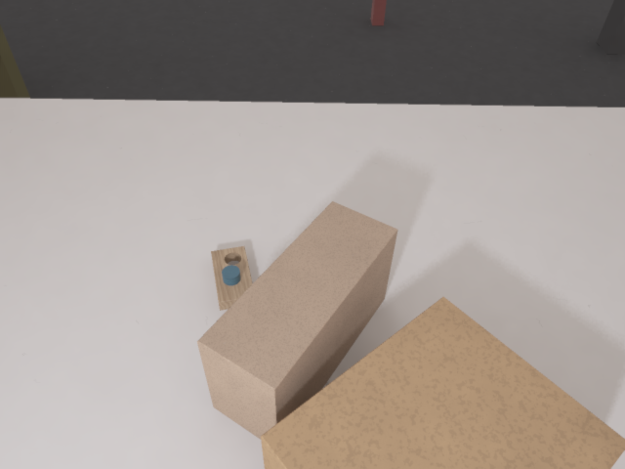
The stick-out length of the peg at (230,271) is 13 mm.
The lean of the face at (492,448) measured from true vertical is 90 degrees.
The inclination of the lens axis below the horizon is 44 degrees.
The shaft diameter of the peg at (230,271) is 21 mm.
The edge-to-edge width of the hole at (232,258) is 21 mm.
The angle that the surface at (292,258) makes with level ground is 0 degrees.
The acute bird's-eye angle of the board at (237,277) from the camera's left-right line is 76 degrees.
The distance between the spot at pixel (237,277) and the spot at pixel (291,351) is 189 mm.
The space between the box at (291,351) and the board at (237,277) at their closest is 43 mm.
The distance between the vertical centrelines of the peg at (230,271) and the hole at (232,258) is 32 mm.
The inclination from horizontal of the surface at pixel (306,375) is 90 degrees.
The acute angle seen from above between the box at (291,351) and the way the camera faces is 32 degrees.
